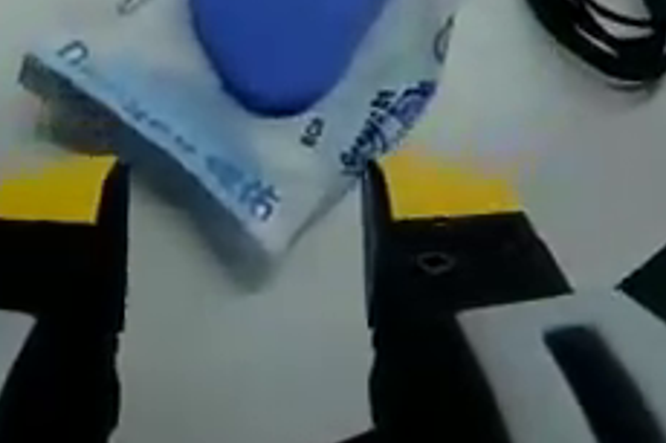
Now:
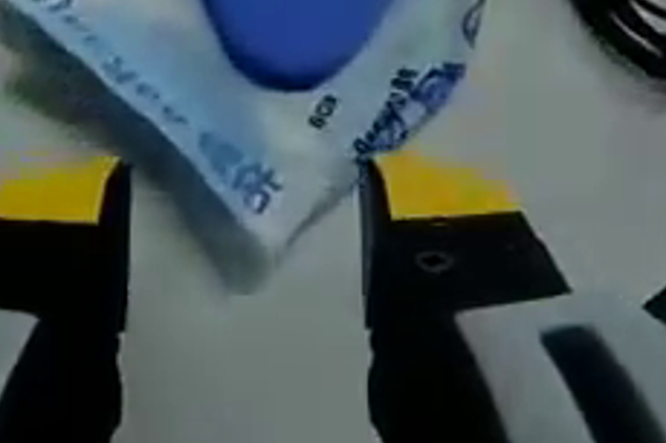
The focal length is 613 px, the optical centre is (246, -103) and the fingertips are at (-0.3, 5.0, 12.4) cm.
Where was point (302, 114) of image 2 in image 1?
[294, 135]
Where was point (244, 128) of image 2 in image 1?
[244, 151]
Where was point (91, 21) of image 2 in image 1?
[105, 70]
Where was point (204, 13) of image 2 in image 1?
[203, 55]
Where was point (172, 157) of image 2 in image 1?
[184, 179]
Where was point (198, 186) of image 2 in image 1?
[208, 202]
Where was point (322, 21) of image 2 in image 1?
[306, 54]
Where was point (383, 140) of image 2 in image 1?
[366, 152]
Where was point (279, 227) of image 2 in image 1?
[280, 232]
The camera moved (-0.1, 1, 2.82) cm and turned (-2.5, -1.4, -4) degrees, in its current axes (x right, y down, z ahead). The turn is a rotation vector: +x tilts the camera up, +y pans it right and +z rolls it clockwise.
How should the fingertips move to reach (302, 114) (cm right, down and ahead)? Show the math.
Match in image 1: (294, 135)
Lens distortion: too large to triangulate
Estimated depth ~ 17.5 cm
Right of the camera ~ 1.7 cm
Down from the camera ~ 6.5 cm
From the fingertips = (right, down, depth) - fingertips = (1.7, 6.5, 17.5) - (-0.3, 5.0, 12.4) = (2.0, 1.5, 5.1) cm
Between the fingers? no
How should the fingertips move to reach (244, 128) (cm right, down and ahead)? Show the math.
Match in image 1: (244, 151)
Lens distortion: too large to triangulate
Estimated depth ~ 16.7 cm
Right of the camera ~ -0.1 cm
Down from the camera ~ 6.6 cm
From the fingertips = (right, down, depth) - fingertips = (-0.1, 6.6, 16.7) - (-0.3, 5.0, 12.4) = (0.2, 1.6, 4.3) cm
Between the fingers? no
